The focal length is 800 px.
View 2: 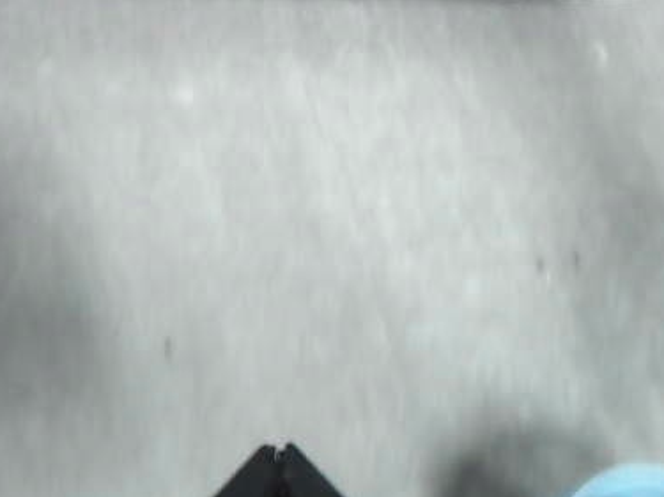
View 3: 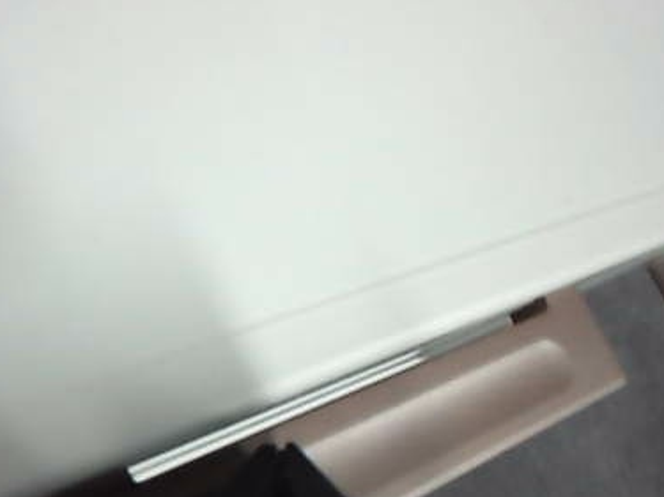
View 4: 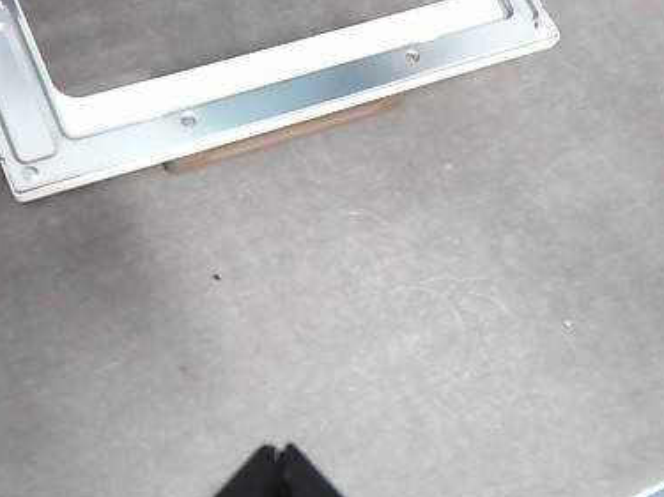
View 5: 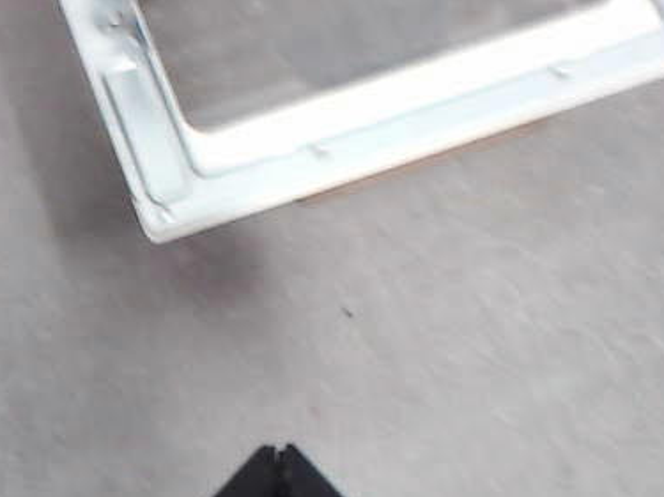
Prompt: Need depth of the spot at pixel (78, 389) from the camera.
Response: Its depth is about 35.0 cm.

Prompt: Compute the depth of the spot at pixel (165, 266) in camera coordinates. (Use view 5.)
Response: About 37.7 cm.

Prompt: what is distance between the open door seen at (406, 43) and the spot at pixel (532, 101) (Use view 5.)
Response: Looks like 8.9 cm.

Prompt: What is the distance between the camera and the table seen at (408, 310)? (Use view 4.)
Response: About 41.0 cm from the camera.

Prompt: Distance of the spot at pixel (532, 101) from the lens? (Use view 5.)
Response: Its depth is about 38.0 cm.

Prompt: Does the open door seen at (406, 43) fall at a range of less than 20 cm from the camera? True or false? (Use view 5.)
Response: false

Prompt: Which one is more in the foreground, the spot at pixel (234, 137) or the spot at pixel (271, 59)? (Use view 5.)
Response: Closer: the spot at pixel (234, 137)

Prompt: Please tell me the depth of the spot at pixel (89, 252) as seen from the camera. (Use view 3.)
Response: The camera is 11.7 cm from the spot at pixel (89, 252).

